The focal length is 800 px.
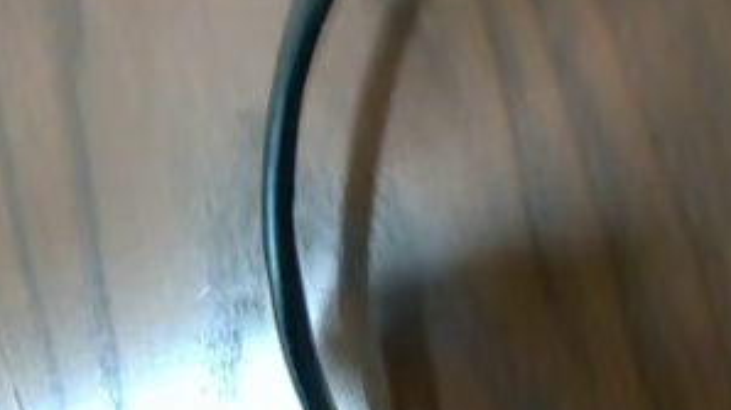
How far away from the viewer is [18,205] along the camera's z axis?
148mm

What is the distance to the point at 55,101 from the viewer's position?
143 mm

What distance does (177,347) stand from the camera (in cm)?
13.5

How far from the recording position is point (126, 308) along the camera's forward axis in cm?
13.9

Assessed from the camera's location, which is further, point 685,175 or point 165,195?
point 165,195

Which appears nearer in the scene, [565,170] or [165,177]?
[565,170]

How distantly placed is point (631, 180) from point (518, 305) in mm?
23

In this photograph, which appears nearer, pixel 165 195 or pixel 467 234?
pixel 467 234

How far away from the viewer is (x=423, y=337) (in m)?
0.117

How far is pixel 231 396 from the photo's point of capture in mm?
131

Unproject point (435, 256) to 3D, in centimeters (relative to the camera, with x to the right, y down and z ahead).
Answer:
(1.0, 0.8, 11.6)

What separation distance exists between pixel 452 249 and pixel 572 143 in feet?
0.074

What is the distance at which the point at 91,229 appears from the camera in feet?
0.463

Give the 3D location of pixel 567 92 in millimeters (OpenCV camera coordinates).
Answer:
(27, -15, 107)

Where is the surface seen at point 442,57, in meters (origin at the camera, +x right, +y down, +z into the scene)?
(0.011, -0.021, 0.114)

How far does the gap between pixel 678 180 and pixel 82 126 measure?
9.9cm

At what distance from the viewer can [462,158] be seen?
0.113m

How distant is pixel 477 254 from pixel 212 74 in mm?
52

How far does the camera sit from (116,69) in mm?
137

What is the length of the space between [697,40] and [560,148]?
2.2 centimetres

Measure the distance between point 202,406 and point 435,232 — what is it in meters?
0.051
